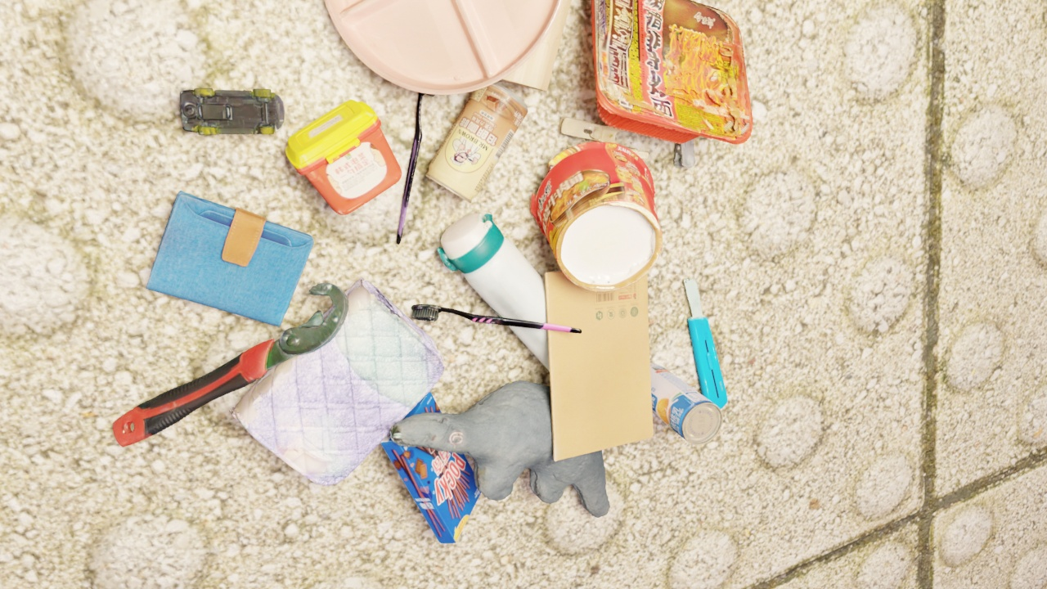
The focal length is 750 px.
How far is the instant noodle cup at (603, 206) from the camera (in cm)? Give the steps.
Edge pixels: (596, 141), (596, 291)
Real size ≈ 15.8 cm
Size in the image = 291 − 141 = 150 px
Depth = focal length × real size ÷ size in the image = 750 × 15.8 ÷ 150 = 79.0 cm
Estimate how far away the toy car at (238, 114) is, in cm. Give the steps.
Edge pixels: (180, 111), (284, 111)
Real size ≈ 9.6 cm
Size in the image = 284 − 180 = 104 px
Depth = focal length × real size ÷ size in the image = 750 × 9.6 ÷ 104 = 69.2 cm
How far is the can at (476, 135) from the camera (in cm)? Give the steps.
Edge pixels: (507, 89), (446, 189)
Real size ≈ 12.0 cm
Size in the image = √((507 − 446)² + (189 − 89)²) = 117 px
Depth = focal length × real size ÷ size in the image = 750 × 12.0 ÷ 117 = 76.9 cm
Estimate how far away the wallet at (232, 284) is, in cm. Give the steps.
Edge pixels: (161, 240), (297, 285)
Real size ≈ 14.0 cm
Size in the image = √((297 − 161)² + (285 − 240)²) = 143 px
Depth = focal length × real size ÷ size in the image = 750 × 14.0 ÷ 143 = 73.4 cm
